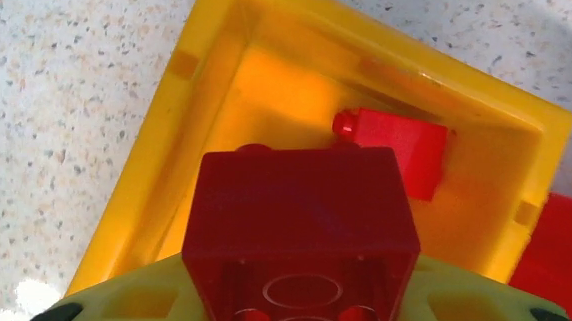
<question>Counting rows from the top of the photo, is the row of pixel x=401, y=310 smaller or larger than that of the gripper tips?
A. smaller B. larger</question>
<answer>B</answer>
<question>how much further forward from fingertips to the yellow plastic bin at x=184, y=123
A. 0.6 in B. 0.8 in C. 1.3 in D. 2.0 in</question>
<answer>C</answer>
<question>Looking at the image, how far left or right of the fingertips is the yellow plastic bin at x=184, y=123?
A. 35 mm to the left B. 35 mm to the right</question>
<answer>A</answer>
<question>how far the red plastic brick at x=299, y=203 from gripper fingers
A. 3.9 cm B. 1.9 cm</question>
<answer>A</answer>
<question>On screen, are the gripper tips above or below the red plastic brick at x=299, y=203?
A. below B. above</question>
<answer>A</answer>
